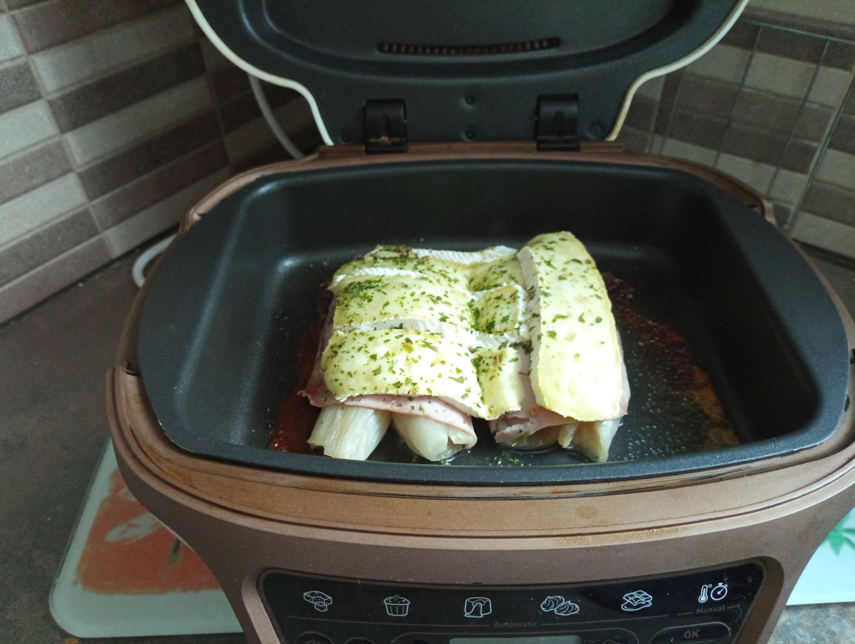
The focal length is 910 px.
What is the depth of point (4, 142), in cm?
49.5
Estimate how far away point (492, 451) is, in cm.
42.6
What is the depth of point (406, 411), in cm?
40.4
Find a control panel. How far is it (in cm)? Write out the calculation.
Position in the image: (512, 609)
Edge pixels: (269, 612), (752, 605)
Span in pixels = √((752 − 269)² + (612 − 605)²) = 483 px
Actual span ≈ 18.0 cm
Distance from the camera = focal length × actual span ÷ span in pixels = 910 × 18.0 ÷ 483 = 33.9 cm
